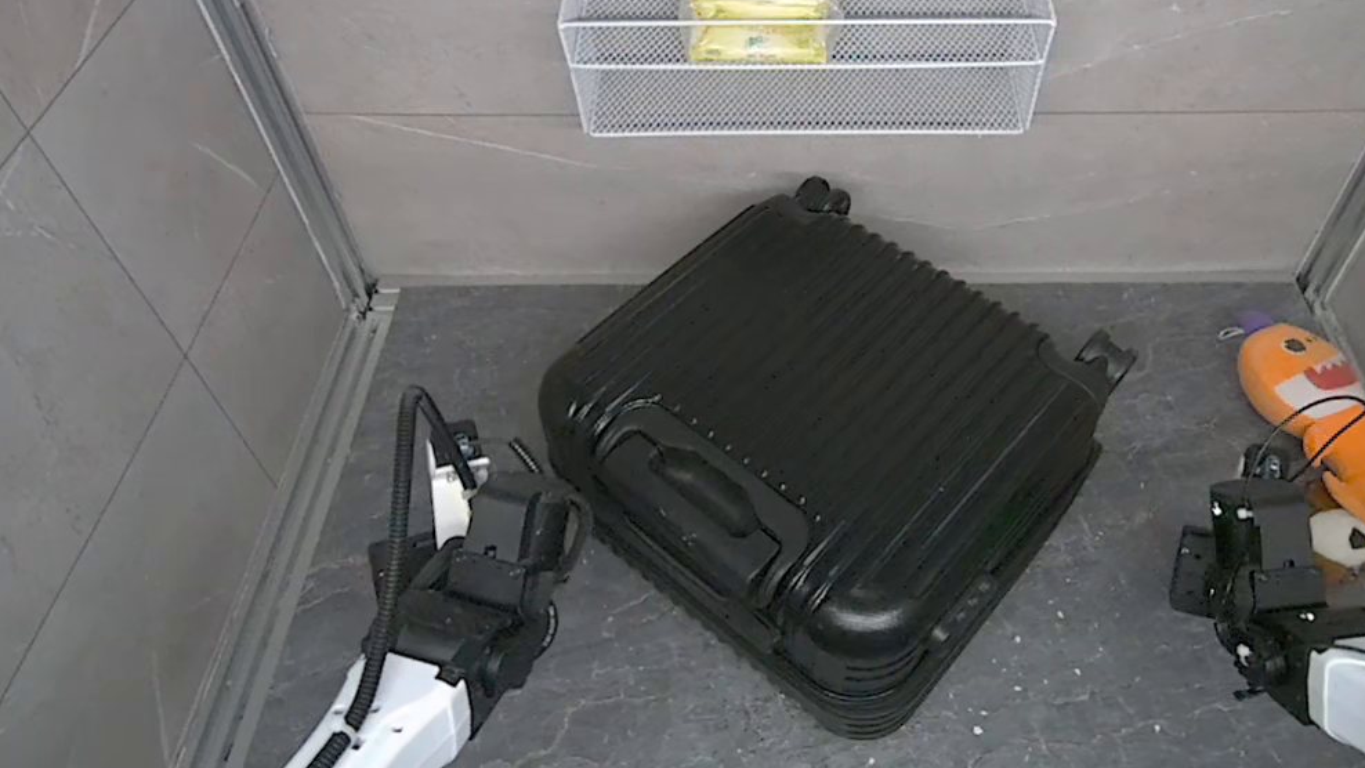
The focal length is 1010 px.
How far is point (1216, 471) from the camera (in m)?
1.066
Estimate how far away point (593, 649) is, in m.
0.934
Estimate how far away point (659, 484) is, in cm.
81.7
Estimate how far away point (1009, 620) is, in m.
0.952
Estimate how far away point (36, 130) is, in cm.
74.6
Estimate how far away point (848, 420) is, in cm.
81.0
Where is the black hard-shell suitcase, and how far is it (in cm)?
(811, 439), 80.8 cm
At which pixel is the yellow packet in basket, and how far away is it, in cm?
(741, 11), 89.5 cm
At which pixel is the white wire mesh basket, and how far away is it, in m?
(713, 43), 0.881 m
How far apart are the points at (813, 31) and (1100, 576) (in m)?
0.584
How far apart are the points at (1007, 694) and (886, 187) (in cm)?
58.3
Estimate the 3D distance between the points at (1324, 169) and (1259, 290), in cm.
16.1
